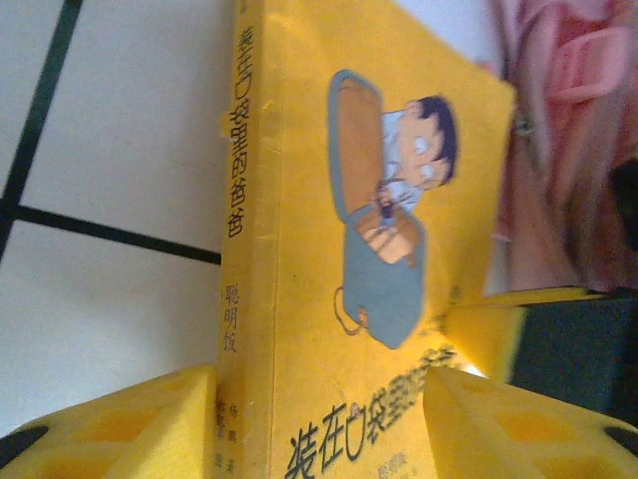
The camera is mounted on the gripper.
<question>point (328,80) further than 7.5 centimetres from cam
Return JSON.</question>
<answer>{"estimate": true}</answer>
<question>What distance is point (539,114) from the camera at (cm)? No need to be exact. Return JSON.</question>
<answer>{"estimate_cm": 21}</answer>
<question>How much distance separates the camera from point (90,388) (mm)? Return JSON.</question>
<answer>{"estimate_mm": 111}</answer>
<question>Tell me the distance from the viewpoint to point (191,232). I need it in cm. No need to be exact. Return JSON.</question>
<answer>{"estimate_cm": 13}</answer>
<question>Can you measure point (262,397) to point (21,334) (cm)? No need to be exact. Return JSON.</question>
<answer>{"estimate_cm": 6}</answer>
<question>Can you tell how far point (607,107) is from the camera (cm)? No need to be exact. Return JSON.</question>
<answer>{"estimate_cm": 20}</answer>
